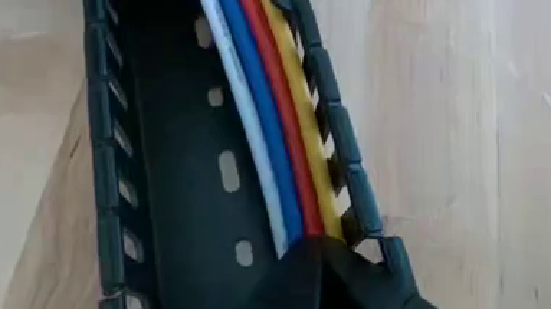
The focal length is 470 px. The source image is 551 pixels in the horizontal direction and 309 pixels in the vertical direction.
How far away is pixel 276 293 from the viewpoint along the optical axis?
0.07 metres

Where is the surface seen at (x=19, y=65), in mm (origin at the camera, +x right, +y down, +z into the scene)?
(-58, -20, 108)

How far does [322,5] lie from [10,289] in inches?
3.72

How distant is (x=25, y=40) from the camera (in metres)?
0.11

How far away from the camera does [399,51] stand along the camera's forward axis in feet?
0.38

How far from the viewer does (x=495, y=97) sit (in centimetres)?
11.2

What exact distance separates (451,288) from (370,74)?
52mm

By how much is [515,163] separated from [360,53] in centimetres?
4.4

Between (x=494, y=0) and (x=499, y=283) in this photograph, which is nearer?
(x=499, y=283)

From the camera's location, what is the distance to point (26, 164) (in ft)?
0.33

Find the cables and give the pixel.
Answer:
(248, 46)

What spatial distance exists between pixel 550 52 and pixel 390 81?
0.140 feet

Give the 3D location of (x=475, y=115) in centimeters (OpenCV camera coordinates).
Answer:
(4.7, -0.9, 11.0)

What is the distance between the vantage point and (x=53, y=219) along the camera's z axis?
0.320 feet

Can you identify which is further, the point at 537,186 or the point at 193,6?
the point at 193,6

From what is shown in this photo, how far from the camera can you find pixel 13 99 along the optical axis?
10.5cm

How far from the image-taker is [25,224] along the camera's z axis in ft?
0.32

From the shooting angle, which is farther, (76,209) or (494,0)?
(494,0)
